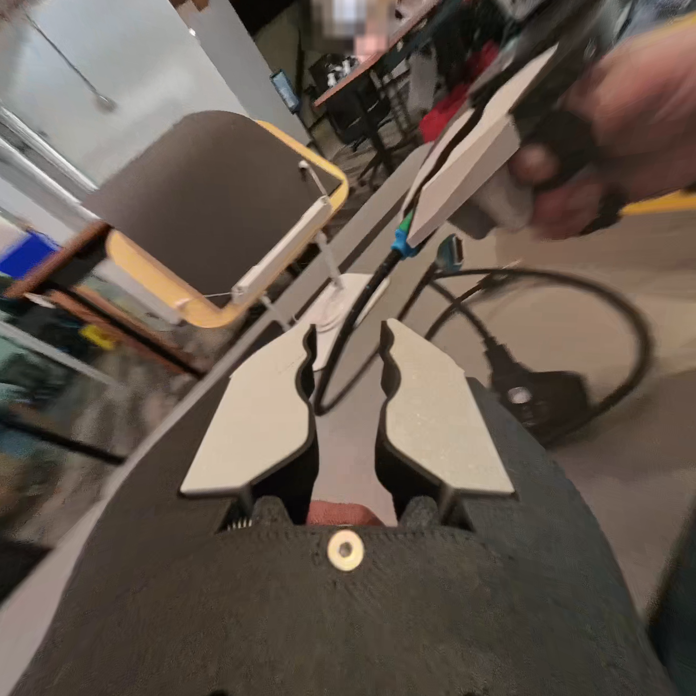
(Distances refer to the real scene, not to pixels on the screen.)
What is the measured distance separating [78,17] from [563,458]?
17.575 ft

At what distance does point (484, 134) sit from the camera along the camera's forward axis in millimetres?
132

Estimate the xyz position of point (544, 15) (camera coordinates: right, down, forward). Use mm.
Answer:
(106, -180, 158)

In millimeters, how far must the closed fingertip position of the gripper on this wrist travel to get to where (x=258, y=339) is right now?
587

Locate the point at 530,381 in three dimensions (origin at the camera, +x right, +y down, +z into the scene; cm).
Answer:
(15.8, 2.9, 25.4)

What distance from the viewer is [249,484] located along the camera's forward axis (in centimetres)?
6.3

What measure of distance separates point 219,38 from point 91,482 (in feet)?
22.30

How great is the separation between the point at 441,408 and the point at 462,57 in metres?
3.78

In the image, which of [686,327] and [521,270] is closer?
[686,327]

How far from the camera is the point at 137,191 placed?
477 millimetres

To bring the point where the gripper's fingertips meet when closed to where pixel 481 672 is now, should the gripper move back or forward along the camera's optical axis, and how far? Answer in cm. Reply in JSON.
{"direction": "back", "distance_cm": 10.5}

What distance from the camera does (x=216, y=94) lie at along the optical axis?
385.8 centimetres

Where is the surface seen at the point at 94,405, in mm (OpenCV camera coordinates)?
(-3188, 722, 3672)

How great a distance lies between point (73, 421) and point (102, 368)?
1265mm

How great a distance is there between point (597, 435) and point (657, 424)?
3.8 centimetres

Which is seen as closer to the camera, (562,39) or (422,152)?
(562,39)

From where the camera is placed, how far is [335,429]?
15.59 inches

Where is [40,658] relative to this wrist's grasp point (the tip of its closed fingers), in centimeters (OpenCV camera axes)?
(-4.4, 5.5, -10.1)

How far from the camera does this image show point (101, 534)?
0.06m

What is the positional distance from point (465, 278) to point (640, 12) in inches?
10.61

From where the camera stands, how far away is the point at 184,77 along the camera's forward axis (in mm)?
3630

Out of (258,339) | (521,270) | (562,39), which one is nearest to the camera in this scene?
(562,39)

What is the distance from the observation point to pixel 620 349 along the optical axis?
0.27 metres

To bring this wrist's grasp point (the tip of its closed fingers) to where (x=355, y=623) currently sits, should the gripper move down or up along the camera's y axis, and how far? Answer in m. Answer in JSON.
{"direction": "down", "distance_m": 0.050}

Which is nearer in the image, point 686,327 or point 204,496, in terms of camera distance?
point 204,496

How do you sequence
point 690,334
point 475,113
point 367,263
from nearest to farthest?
point 475,113
point 690,334
point 367,263

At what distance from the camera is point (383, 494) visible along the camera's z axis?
0.31 metres
